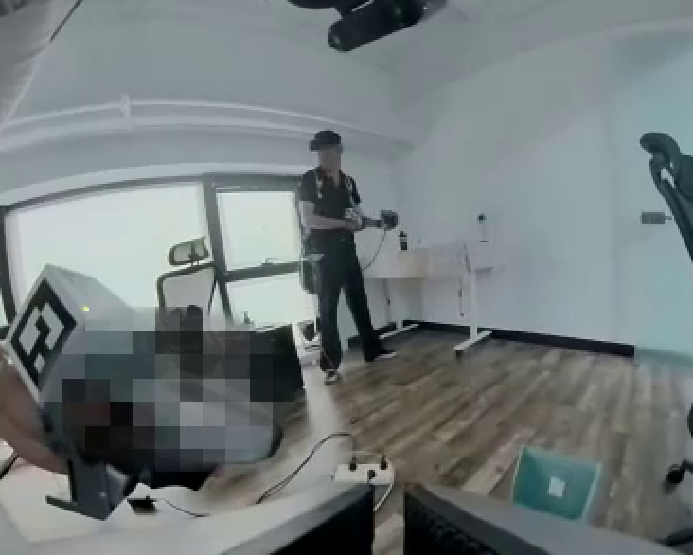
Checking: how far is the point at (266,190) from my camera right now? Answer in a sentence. The depth is 2.83m.
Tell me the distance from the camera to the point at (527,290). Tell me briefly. Roughly 2.16m from the viewpoint.
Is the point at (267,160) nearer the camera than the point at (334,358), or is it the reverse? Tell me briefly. The point at (334,358).
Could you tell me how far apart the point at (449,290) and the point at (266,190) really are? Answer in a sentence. The distance is about 2.10m.
